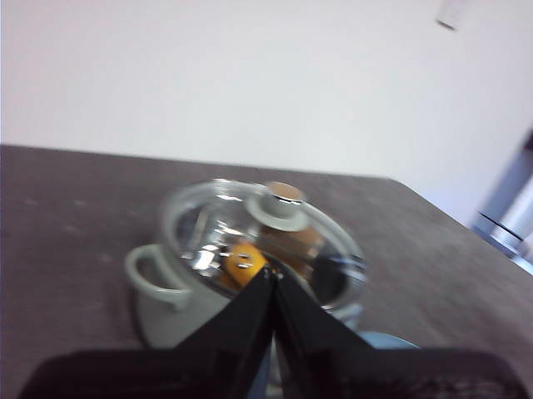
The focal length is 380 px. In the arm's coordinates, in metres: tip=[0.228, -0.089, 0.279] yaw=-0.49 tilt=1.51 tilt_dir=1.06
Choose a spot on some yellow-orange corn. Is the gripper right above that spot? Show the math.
Yellow-orange corn: at (243, 262)
Spot straight below the gripper: below the picture
Error right in the picture ≈ 0.009 m
Error up in the picture ≈ 0.200 m
Picture right, in the arm's axes = (cos(yaw), sin(yaw)) = (cos(-0.49), sin(-0.49)) = (0.882, -0.471)
Picture up, in the arm's axes = (-sin(yaw), cos(yaw)) = (0.471, 0.882)
Move = error right * picture right + error up * picture up = 0.009 * (0.882, -0.471) + 0.200 * (0.471, 0.882) = (0.102, 0.172) m
New position = tip + move = (0.228, -0.089) + (0.102, 0.172) = (0.330, 0.083) m
Length of the move = sqrt(0.102^2 + 0.172^2) = 0.200 m
Lined up (within 0.02 m)? 0.200 >= 0.02, so no
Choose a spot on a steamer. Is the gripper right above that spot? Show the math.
Steamer: at (176, 308)
Spot straight below the gripper: below the picture
Error right in the picture ≈ -0.040 m
Error up in the picture ≈ 0.160 m
Picture right, in the arm's axes = (cos(yaw), sin(yaw)) = (cos(-0.49), sin(-0.49)) = (0.882, -0.471)
Picture up, in the arm's axes = (-sin(yaw), cos(yaw)) = (0.471, 0.882)
Move = error right * picture right + error up * picture up = -0.040 * (0.882, -0.471) + 0.160 * (0.471, 0.882) = (0.040, 0.160) m
New position = tip + move = (0.228, -0.089) + (0.040, 0.160) = (0.268, 0.071) m
Length of the move = sqrt(0.040^2 + 0.160^2) = 0.165 m
Lined up (within 0.02 m)? 0.165 >= 0.02, so no
